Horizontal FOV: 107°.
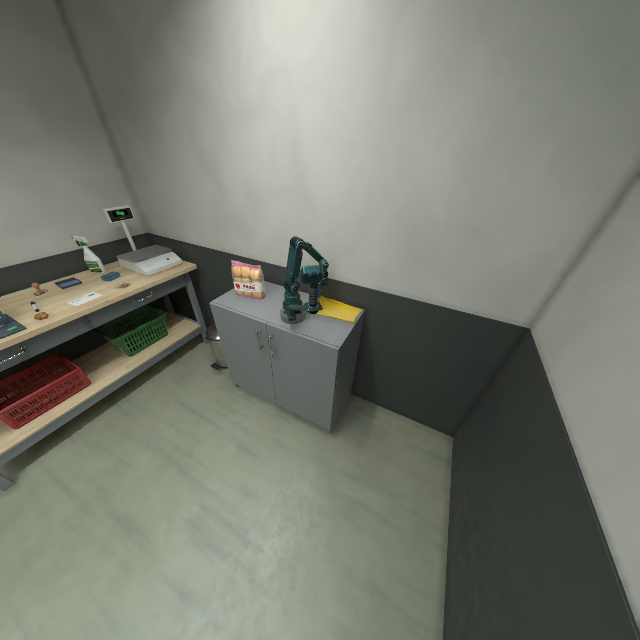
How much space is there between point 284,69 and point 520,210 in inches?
46.24

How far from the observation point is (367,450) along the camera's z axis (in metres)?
1.618

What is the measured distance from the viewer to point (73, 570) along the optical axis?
1125mm

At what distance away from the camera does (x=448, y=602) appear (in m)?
1.045

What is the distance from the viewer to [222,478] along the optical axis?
1.455 meters

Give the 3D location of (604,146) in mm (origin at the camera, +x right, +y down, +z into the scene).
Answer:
(920, -561, 763)

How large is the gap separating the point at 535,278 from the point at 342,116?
3.608ft

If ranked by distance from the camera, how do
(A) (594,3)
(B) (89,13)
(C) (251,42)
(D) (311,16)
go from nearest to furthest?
1. (A) (594,3)
2. (D) (311,16)
3. (C) (251,42)
4. (B) (89,13)

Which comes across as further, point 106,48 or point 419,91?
point 106,48

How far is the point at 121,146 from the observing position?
1.749m

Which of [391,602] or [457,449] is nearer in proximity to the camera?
[391,602]

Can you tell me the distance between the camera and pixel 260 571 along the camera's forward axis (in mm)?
1141

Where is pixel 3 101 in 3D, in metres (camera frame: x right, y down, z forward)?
(-1.769, -1.221, 1.319)

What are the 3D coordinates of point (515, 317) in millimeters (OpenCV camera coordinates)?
(939, -12, 1134)

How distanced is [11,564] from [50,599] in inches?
11.89

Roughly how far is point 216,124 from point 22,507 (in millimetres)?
2392

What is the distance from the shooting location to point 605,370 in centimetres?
64.6

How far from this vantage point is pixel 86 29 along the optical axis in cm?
139.1

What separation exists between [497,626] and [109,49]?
316.6 centimetres

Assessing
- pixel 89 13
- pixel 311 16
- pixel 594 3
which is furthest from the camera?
pixel 89 13

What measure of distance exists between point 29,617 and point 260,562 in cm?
96.6

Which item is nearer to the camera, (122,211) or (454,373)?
(454,373)

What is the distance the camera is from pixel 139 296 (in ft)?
5.610
